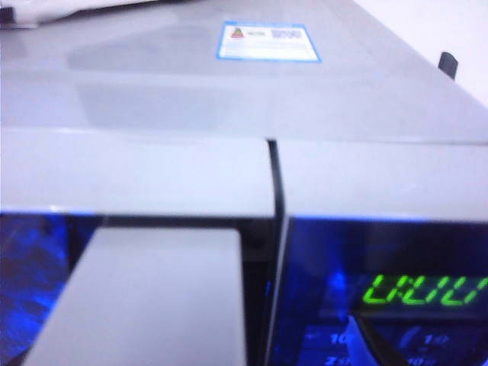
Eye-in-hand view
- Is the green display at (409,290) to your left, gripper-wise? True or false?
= false
